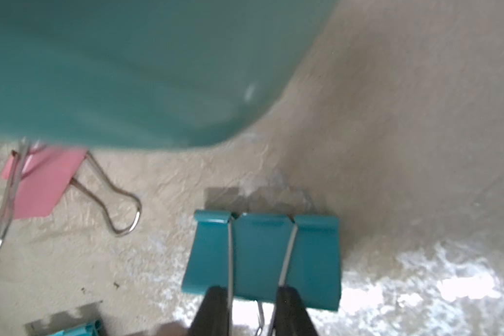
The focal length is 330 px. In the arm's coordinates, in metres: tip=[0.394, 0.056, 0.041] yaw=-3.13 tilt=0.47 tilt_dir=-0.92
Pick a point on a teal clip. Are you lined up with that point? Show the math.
Teal clip: at (263, 257)
Spot straight below the gripper: (260, 294)
Gap right in the image ≈ 0.000 m
Gap up in the image ≈ 0.008 m
Image right, in the arm's axes = (cos(yaw), sin(yaw)) = (cos(-3.13), sin(-3.13)) = (-1.000, -0.012)
Image up, in the arm's axes = (-sin(yaw), cos(yaw)) = (0.012, -1.000)
Move = gap right × image right + gap up × image up = 0.000 × (-1.000, -0.012) + 0.008 × (0.012, -1.000) = (0.000, -0.008) m
Goal = tip + move = (0.394, 0.056) + (0.000, -0.008) = (0.394, 0.048) m
Distance to move = √(0.000² + (-0.008)²) = 0.008 m
Lined up (within 0.02 m)? 0.008 < 0.02, so yes
